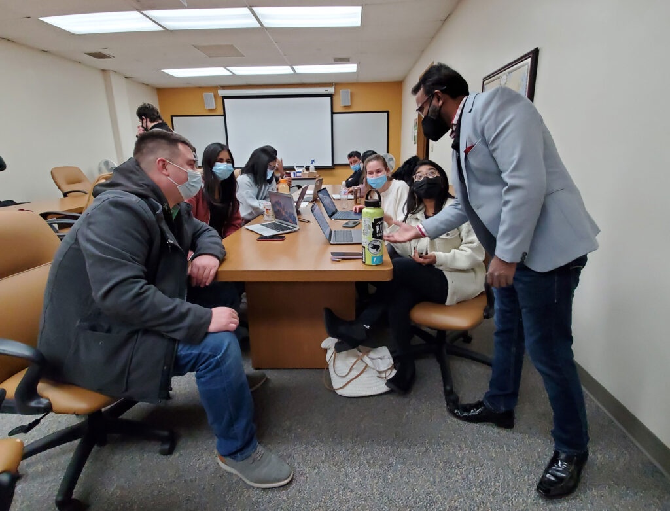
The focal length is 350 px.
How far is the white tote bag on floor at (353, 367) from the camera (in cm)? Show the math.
Endpoints: (325, 371), (396, 371)
Physical size ≈ 34.3 cm
Size in the image = 396 − 325 = 71 px
Distance from the camera = focal length × physical size ÷ size in the image = 350 × 34.3 ÷ 71 = 169.1 cm
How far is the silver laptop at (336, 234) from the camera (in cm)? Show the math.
Endpoints: (311, 211), (361, 241)
Physical size ≈ 29.3 cm
Size in the image = √((361 − 311)² + (241 − 211)²) = 58 px
Distance from the camera = focal length × physical size ÷ size in the image = 350 × 29.3 ÷ 58 = 176.8 cm
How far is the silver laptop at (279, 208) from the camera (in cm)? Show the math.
Endpoints: (246, 226), (298, 226)
Physical size ≈ 31.7 cm
Size in the image = 298 − 246 = 52 px
Distance from the camera = focal length × physical size ÷ size in the image = 350 × 31.7 ÷ 52 = 213.4 cm
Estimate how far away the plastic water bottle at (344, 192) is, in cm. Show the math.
Endpoints: (344, 180), (344, 208)
Physical size ≈ 24.2 cm
Size in the image = 208 − 180 = 28 px
Distance from the camera = focal length × physical size ÷ size in the image = 350 × 24.2 ÷ 28 = 302.5 cm
